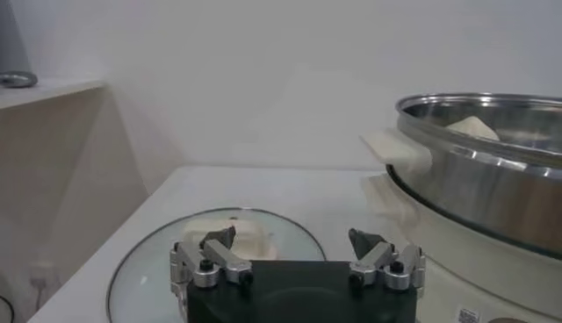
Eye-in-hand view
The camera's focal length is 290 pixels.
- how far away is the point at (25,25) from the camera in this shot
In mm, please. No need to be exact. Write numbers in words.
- six hundred twenty-five millimetres
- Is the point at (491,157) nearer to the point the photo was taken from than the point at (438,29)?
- yes
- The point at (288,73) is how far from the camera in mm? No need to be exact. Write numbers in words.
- six hundred twenty-four millimetres
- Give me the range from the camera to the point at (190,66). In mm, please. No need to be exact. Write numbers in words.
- six hundred thirty-three millimetres
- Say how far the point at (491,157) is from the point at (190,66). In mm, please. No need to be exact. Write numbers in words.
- five hundred ninety millimetres
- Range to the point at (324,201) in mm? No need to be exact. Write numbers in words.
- five hundred fifty-eight millimetres
